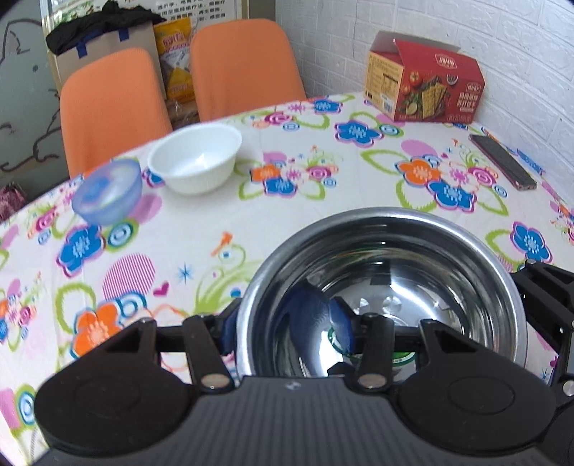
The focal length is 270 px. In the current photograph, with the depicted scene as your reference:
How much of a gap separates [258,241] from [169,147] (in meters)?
0.174

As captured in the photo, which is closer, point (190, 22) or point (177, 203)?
point (177, 203)

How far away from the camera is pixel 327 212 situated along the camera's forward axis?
0.907ft

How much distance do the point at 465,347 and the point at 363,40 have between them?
86.9cm

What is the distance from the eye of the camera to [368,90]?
461mm

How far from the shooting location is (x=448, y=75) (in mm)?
357

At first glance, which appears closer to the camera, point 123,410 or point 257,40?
point 123,410

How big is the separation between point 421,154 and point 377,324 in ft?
1.140

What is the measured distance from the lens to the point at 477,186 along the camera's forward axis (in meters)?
0.317

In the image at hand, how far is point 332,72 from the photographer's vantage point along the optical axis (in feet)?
2.753

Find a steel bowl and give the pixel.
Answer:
[413,280]

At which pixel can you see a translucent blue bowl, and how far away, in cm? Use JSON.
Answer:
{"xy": [106, 192], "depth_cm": 28.7}

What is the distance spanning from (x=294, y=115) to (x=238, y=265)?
0.305 metres

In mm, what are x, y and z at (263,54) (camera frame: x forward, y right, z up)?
(726, -106, 608)

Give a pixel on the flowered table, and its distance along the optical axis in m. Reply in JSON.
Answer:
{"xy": [222, 229], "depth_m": 0.260}

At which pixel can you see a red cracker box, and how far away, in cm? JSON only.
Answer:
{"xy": [423, 84], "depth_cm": 36.8}

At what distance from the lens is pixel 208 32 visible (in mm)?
613

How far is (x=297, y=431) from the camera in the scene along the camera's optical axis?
0.146 feet

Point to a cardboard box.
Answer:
(100, 39)

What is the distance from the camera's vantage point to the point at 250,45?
0.692 metres

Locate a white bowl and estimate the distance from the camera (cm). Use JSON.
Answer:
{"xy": [196, 158], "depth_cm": 32.2}

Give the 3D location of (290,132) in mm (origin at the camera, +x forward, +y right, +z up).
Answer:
(384, -8, 160)

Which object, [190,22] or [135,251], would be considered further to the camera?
[190,22]
